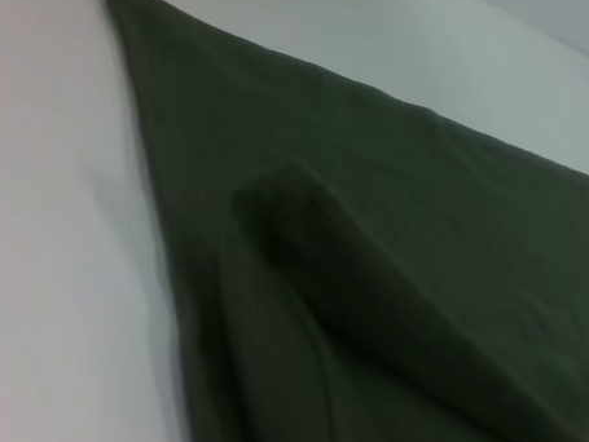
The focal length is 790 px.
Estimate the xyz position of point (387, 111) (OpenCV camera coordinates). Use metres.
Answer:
(0.062, -0.073, 0.527)

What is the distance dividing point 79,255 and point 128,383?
0.055m

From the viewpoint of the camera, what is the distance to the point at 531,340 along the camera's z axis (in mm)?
397

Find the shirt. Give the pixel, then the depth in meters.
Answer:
(445, 265), 0.410 meters

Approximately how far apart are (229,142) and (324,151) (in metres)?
0.066

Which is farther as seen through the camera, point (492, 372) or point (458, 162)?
point (458, 162)

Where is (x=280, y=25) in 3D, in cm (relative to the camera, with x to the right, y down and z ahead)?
(-0.9, -13.3, 54.6)

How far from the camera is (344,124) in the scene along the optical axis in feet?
1.564

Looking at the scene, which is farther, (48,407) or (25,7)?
(25,7)

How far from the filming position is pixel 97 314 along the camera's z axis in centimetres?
26.7

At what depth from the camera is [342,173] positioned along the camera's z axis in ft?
1.402

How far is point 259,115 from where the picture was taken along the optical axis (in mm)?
428

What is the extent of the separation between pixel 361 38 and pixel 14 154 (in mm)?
365

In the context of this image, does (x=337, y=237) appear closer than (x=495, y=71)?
Yes

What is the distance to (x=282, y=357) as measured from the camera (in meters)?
0.291

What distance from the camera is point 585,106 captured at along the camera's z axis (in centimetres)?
82.6

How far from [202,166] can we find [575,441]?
203 mm

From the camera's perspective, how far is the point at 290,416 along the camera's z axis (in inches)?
10.60
